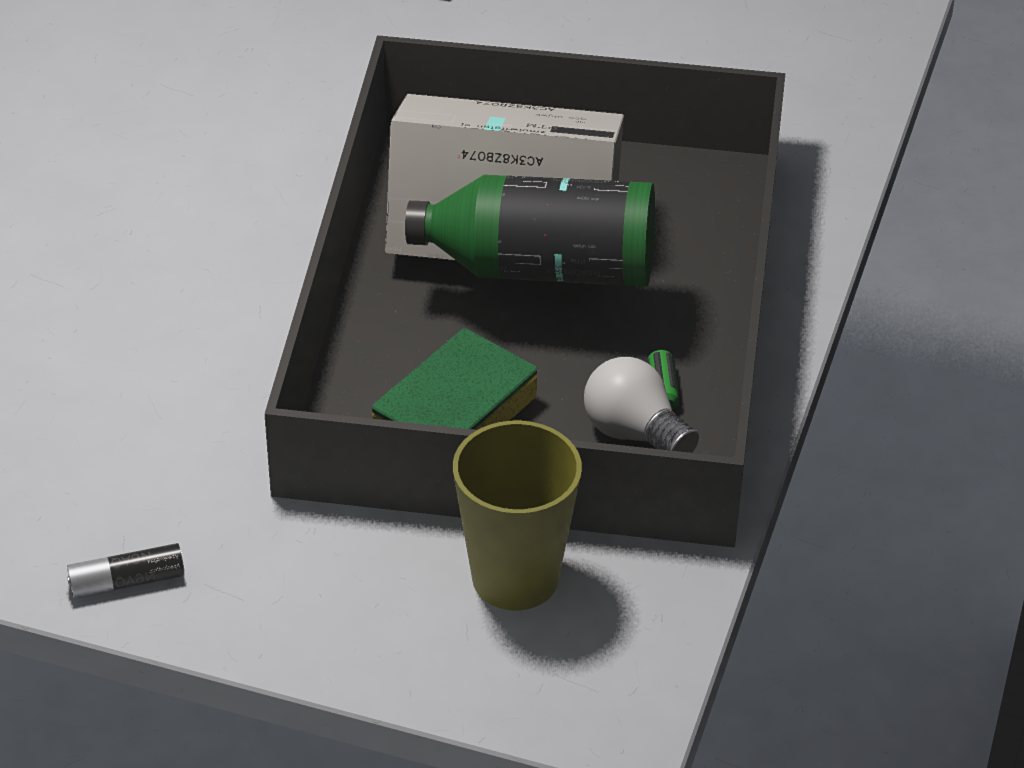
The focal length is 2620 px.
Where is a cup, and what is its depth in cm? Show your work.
Location: (516, 538)
Endpoints: (517, 421), (517, 609)
Apparent size = 609 - 421 = 188 px
True size: about 11.7 cm
Distance from the camera = focal length * true size / apparent size = 2620 * 11.7 / 188 = 163.1 cm
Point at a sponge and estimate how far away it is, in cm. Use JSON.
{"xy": [462, 386], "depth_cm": 171.4}
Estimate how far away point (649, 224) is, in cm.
174.1
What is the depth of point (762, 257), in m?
1.75
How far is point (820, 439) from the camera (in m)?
2.77
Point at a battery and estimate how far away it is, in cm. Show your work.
Location: (125, 570)
Endpoints: (68, 581), (182, 558)
Apparent size = sqrt((182 - 68)^2 + (581 - 558)^2) = 116 px
True size: about 7.1 cm
Distance from the camera = focal length * true size / apparent size = 2620 * 7.1 / 116 = 160.4 cm
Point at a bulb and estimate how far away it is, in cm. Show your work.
Location: (635, 406)
Endpoints: (635, 439), (653, 368)
Apparent size = sqrt((653 - 635)^2 + (439 - 368)^2) = 73 px
True size: about 4.8 cm
Distance from the camera = focal length * true size / apparent size = 2620 * 4.8 / 73 = 172.3 cm
